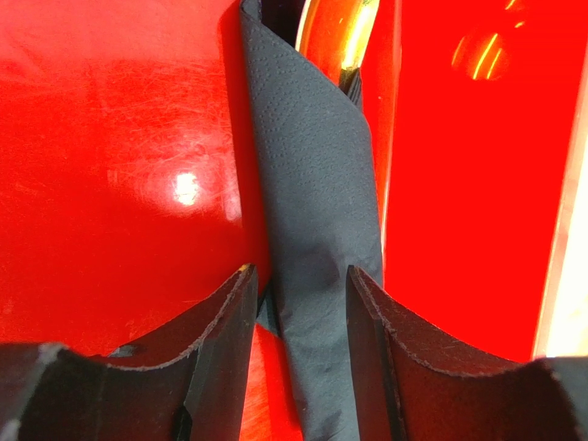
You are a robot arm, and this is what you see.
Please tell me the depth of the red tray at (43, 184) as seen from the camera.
11.2 cm
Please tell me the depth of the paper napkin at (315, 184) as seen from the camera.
14.7 cm
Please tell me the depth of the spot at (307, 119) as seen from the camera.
13.9 cm
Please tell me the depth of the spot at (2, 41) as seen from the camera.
10.1 cm
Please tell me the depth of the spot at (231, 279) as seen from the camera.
12.4 cm
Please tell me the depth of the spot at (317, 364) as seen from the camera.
17.4 cm
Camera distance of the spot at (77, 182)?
11.7 cm
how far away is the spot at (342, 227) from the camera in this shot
15.8 cm
